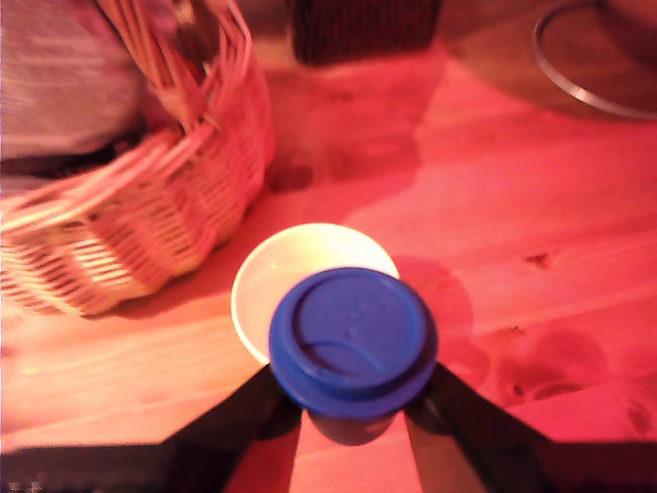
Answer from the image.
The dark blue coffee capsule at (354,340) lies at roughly 9 centimetres from the camera.
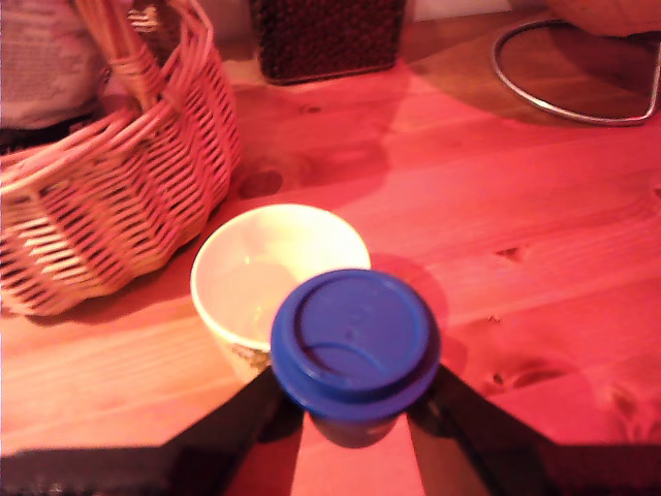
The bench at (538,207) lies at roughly 35 centimetres from the camera.
